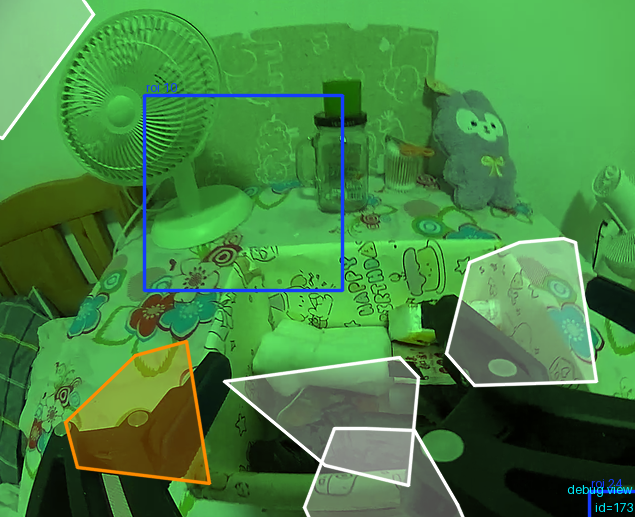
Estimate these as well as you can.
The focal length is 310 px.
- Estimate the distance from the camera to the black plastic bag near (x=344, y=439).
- Looks like 0.136 meters.
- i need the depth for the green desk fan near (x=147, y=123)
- That's 0.264 meters.
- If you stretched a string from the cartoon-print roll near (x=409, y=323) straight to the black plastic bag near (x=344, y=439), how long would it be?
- I get 0.082 meters.
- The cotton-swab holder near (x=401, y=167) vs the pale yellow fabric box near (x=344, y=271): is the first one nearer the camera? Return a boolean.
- false
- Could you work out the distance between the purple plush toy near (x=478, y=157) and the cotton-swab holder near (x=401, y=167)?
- Around 0.125 meters.
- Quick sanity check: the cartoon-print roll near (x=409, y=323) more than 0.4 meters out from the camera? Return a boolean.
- false
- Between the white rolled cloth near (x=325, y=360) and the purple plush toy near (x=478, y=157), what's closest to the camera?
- Closer: the white rolled cloth
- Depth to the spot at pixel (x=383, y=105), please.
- 0.478 meters, roughly.
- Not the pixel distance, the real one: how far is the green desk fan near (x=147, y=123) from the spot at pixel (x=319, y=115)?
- Just about 0.220 meters.
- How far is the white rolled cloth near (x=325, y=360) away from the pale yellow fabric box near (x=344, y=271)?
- Approximately 0.065 meters.
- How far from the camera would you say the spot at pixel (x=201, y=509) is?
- Around 0.147 meters.
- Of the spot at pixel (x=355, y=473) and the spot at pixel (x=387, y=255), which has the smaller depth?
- The spot at pixel (x=355, y=473) sits closer.
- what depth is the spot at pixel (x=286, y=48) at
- Close to 0.412 meters.
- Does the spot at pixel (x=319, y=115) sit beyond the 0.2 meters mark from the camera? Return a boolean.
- true
